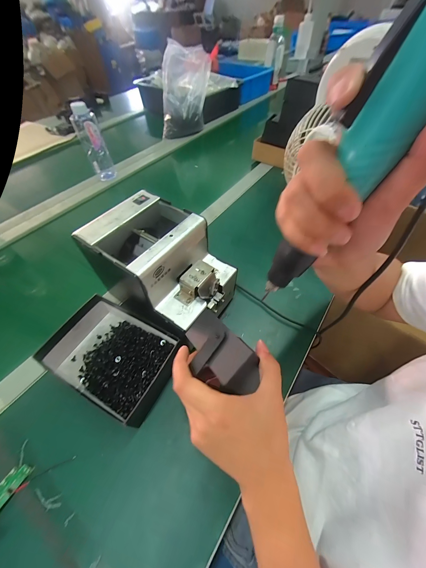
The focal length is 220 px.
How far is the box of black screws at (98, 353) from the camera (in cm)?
31.8
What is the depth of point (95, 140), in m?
0.568
